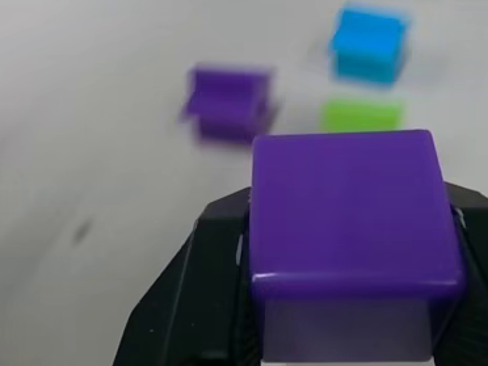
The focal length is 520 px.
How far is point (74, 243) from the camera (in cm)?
19.0
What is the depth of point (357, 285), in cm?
6.8
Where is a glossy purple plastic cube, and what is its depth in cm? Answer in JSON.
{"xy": [346, 244], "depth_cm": 7.1}
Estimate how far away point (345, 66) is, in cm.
25.1
